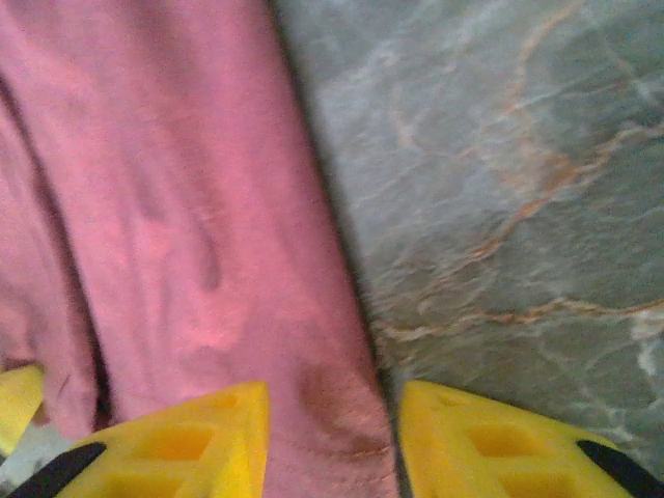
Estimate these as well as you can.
What three-part shift, in the hand's frame, reaches the maroon cloth @ (x=169, y=246)?
A: 4.8 centimetres right, then 2.1 centimetres down, then 3.6 centimetres forward B: 4.8 centimetres left, then 2.1 centimetres up, then 3.6 centimetres forward C: 4.8 centimetres right, then 2.1 centimetres up, then 3.6 centimetres forward D: 4.8 centimetres left, then 2.1 centimetres down, then 3.6 centimetres forward
B: 4.8 centimetres left, then 2.1 centimetres up, then 3.6 centimetres forward

